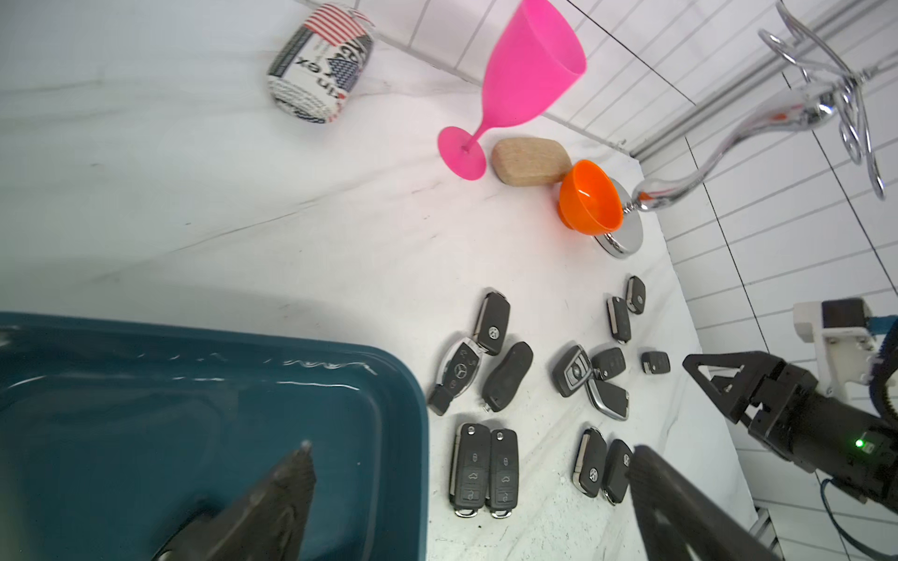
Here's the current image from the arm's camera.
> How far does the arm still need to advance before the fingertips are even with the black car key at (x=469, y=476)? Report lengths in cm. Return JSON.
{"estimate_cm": 10.9}
